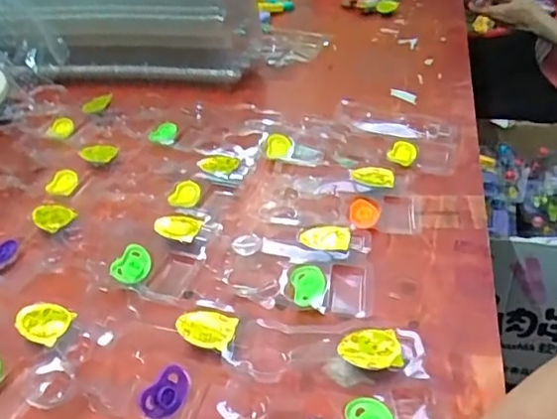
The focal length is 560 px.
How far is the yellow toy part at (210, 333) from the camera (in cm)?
50.4
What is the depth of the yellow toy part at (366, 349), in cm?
47.6
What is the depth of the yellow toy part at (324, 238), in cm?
59.2
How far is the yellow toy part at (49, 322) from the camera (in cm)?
52.1
